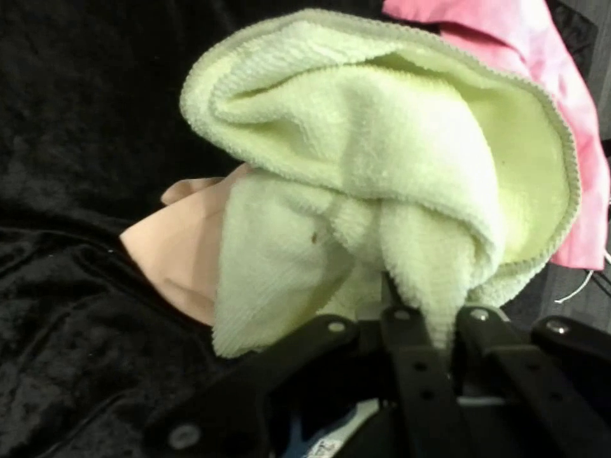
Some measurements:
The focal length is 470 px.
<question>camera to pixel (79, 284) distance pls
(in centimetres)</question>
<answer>about 33.4 centimetres</answer>
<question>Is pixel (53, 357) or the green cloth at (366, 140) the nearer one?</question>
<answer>the green cloth at (366, 140)</answer>
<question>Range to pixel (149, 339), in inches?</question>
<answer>about 13.8 inches</answer>
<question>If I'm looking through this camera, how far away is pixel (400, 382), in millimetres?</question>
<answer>about 91 millimetres</answer>
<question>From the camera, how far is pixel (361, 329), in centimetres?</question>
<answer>about 12.7 centimetres</answer>
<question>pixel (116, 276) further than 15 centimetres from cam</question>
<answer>yes</answer>
